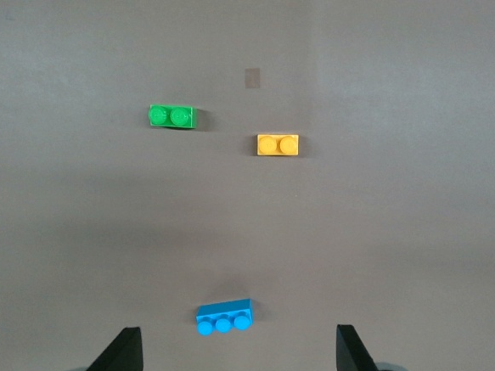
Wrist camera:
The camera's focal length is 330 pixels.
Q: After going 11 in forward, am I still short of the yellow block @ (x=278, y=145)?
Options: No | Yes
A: Yes
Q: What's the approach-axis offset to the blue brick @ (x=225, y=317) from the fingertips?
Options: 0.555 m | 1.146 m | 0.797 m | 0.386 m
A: 0.386 m
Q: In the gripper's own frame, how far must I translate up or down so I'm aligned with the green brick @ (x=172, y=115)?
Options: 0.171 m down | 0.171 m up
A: 0.171 m up
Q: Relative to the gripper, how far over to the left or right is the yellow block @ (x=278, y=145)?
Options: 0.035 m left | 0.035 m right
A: 0.035 m right
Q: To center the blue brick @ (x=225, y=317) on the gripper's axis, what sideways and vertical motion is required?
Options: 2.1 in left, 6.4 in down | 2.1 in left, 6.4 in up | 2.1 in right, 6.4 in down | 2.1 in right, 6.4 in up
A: 2.1 in left, 6.4 in down
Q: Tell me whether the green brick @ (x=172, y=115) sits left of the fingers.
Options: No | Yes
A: Yes
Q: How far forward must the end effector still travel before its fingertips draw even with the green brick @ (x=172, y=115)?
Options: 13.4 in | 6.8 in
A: 13.4 in
